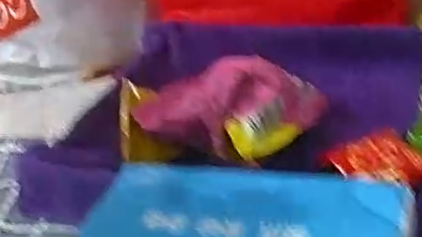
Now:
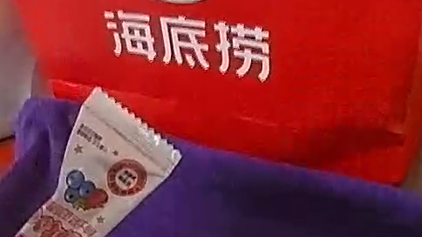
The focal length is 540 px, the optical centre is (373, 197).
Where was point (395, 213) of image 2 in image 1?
[396, 39]
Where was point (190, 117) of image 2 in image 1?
[265, 15]
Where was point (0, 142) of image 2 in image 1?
[114, 70]
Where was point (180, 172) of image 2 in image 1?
[263, 44]
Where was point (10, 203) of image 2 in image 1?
[147, 74]
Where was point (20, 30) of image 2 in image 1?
out of view
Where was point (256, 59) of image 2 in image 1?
out of view
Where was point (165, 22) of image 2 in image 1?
out of view
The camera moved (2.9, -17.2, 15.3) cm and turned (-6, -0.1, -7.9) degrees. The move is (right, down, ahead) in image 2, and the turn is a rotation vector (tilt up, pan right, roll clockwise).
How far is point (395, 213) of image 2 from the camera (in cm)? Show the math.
In image 1: (396, 39)
Lens distortion: too large to triangulate
Depth ~ 24.9 cm
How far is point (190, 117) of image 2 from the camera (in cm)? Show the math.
In image 1: (265, 15)
Lens distortion: too large to triangulate
Depth ~ 26.9 cm
